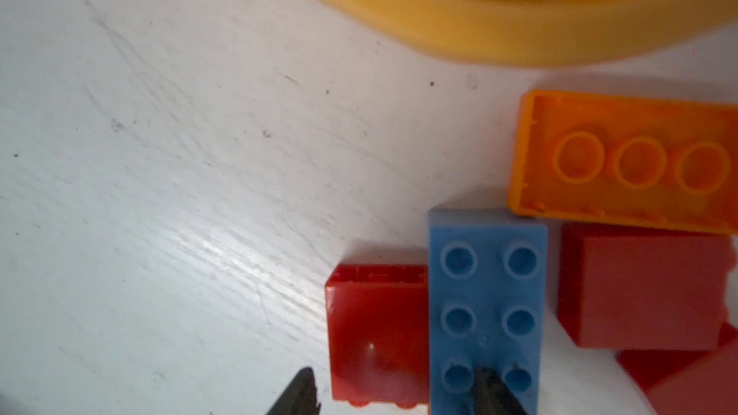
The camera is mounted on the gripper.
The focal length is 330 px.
Question: Would cropping away the right half of the photo leave the orange brick near <620, 160> in it?
(a) yes
(b) no
Answer: (b) no

Question: When the gripper slides sideways to push the red lego near <643, 280>, which side of the gripper leads, right or left, from the camera's view?
(a) right
(b) left
Answer: (a) right

Question: Would it be false to say the orange brick near <620, 160> is to the left of the blue brick near <487, 246> from the camera's view?
(a) yes
(b) no
Answer: (a) yes

Question: If the red lego near <643, 280> were in the middle of the frame, which direction, left or right, would the camera turn to put the blue brick near <487, 246> there instead?
(a) left
(b) right
Answer: (a) left

